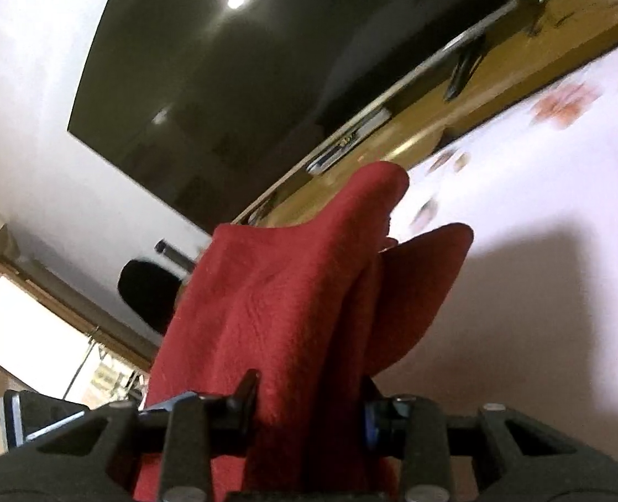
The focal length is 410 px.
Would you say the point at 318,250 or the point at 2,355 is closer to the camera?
the point at 318,250

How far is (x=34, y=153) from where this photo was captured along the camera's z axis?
1.833 metres

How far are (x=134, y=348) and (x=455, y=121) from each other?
300.1 cm

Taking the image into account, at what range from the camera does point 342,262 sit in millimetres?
126

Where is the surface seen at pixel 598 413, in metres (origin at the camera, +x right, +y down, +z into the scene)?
(0.123, 0.066, 0.132)

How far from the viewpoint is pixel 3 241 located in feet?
8.659

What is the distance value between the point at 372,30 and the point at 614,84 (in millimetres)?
597

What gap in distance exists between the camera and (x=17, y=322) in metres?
2.743

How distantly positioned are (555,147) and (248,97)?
0.821m

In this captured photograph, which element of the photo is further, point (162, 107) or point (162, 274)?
point (162, 274)

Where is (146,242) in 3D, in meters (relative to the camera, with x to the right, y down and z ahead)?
(-0.858, -0.057, 2.065)

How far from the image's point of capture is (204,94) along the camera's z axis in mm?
980

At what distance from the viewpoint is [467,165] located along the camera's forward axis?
34.3 centimetres

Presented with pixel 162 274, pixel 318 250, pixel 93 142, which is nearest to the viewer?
pixel 318 250

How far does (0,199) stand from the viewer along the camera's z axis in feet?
7.763

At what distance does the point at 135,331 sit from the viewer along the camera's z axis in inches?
119.86

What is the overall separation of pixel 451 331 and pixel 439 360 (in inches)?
0.82
